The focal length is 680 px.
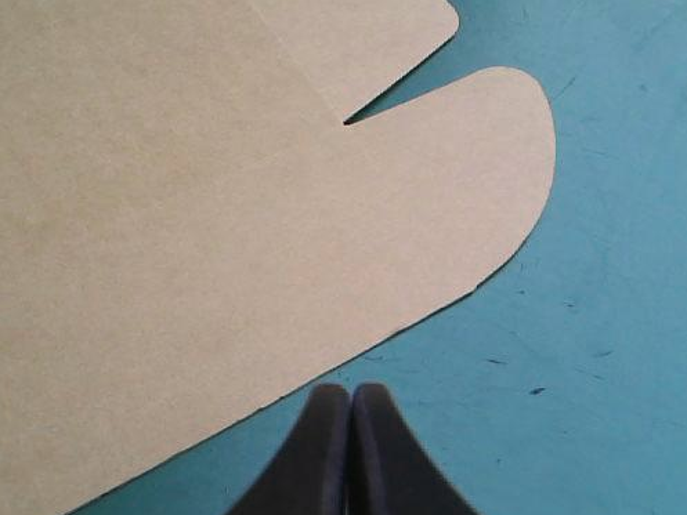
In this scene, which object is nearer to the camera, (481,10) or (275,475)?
(275,475)

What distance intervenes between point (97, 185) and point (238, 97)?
7.8 cm

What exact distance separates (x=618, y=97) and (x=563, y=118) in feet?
0.112

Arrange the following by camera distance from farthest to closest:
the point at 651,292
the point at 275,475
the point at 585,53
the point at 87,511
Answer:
the point at 585,53 > the point at 651,292 > the point at 87,511 > the point at 275,475

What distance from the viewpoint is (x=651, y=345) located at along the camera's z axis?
274mm

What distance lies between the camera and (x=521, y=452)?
248 millimetres

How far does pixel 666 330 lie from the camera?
0.278 metres

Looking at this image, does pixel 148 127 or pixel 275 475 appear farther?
pixel 148 127

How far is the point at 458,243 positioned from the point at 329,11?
152 mm

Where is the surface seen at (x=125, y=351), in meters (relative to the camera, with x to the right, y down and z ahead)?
(-0.082, 0.035, 0.257)

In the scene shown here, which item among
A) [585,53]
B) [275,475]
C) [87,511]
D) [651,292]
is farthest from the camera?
[585,53]

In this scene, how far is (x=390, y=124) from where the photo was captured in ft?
1.062

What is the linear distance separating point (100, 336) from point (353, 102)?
0.520 feet

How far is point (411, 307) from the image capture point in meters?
0.275

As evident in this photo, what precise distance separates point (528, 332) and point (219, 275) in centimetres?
12.6

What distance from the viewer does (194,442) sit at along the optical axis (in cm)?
24.1

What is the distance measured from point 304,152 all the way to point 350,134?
0.95 inches

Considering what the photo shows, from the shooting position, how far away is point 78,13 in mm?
346

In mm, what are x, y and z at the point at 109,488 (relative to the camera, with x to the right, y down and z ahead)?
(-79, 78, 232)

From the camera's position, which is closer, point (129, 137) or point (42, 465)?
point (42, 465)

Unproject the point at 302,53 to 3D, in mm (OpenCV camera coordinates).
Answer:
(-21, -103, 344)

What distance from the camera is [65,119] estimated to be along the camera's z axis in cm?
31.1

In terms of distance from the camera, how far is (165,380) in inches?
9.94
